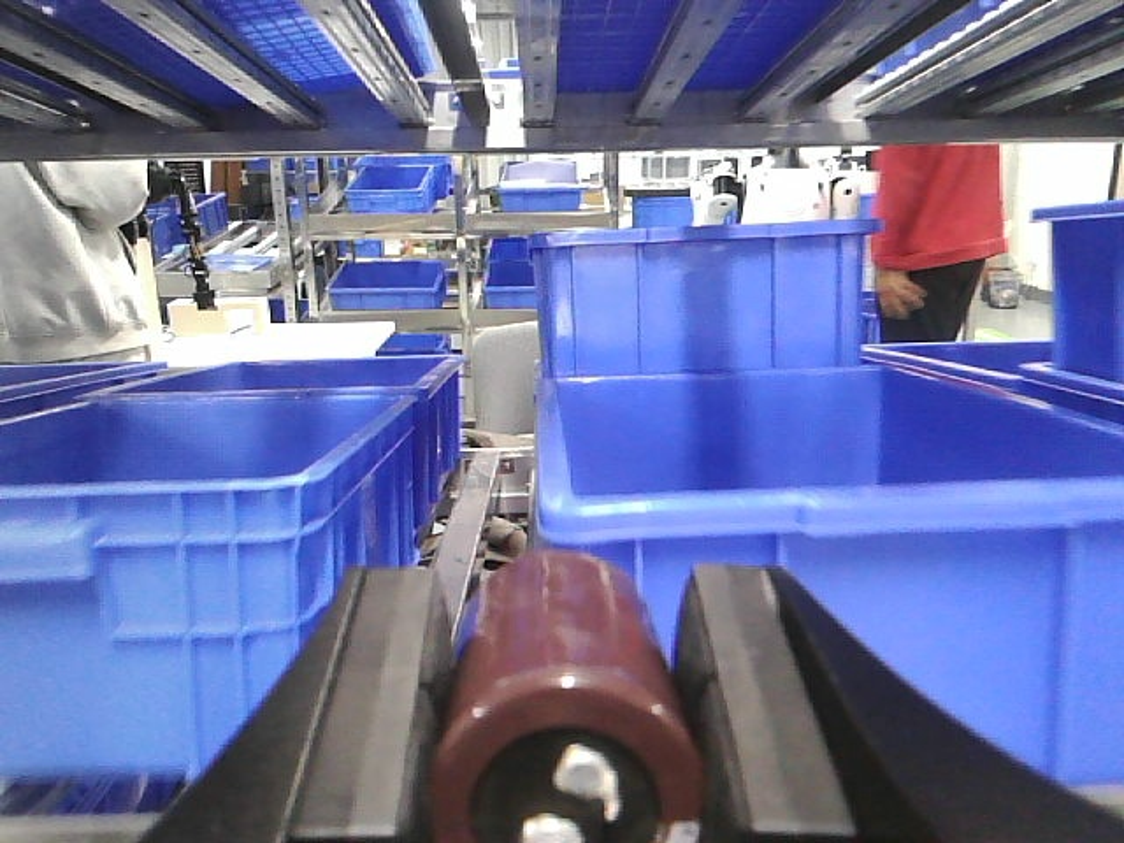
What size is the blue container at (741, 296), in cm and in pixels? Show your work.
Real size ≈ 29.9 cm
Edges: (541, 305), (859, 292)
Apparent size = √((859 - 541)² + (305 - 292)²) = 318 px
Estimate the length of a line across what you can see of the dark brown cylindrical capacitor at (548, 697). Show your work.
Real size ≈ 2.4 cm
Edges: (453, 697), (675, 697)
Apparent size = 675 - 453 = 222 px
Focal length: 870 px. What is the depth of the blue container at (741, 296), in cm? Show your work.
Distance from the camera = focal length × real size / apparent size = 870 × 29.9 / 318 = 81.8 cm
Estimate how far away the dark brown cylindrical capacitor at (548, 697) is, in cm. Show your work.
Distance from the camera = focal length × real size / apparent size = 870 × 2.4 / 222 = 9.4 cm
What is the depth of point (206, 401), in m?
0.82
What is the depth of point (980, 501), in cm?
39.4
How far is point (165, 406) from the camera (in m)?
0.82
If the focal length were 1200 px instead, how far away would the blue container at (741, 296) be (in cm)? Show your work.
Distance from the camera = focal length × real size / apparent size = 1200 × 29.9 / 318 = 112.8 cm
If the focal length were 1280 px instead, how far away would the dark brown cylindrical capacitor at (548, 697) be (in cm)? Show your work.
Distance from the camera = focal length × real size / apparent size = 1280 × 2.4 / 222 = 13.8 cm
